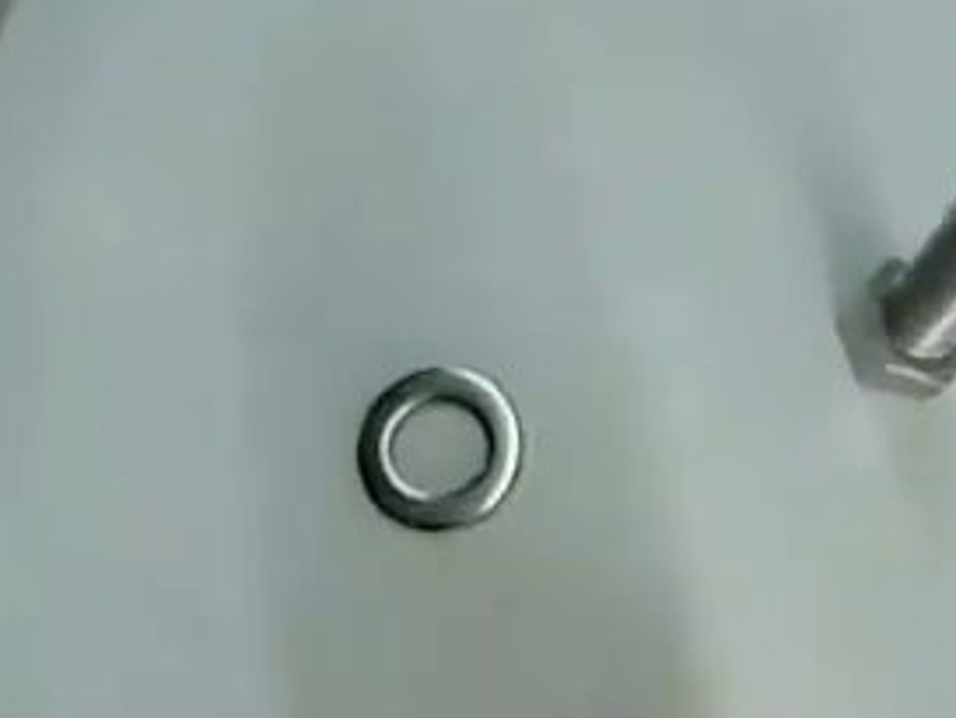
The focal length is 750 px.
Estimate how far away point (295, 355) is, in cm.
16.5
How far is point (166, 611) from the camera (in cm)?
15.1
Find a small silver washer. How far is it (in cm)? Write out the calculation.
Pixel: (428, 509)
Edges: (358, 450), (520, 450)
Apparent size = 520 - 358 = 162 px
Physical size ≈ 3.6 cm
Distance = focal length * physical size / apparent size = 750 * 3.6 / 162 = 16.7 cm
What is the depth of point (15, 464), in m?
0.160
